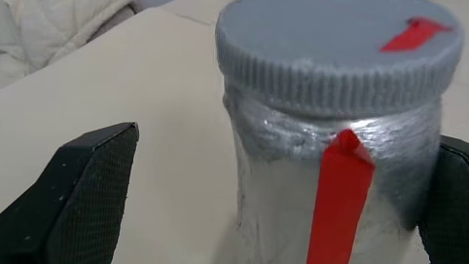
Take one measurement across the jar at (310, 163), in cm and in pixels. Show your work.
Physical size ~ 4.0 cm
Endpoints: (237, 163), (434, 163)
Size in the image = 434 - 237 = 197 px
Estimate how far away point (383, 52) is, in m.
0.063
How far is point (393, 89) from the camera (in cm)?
6.2
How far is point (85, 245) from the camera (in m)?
0.068
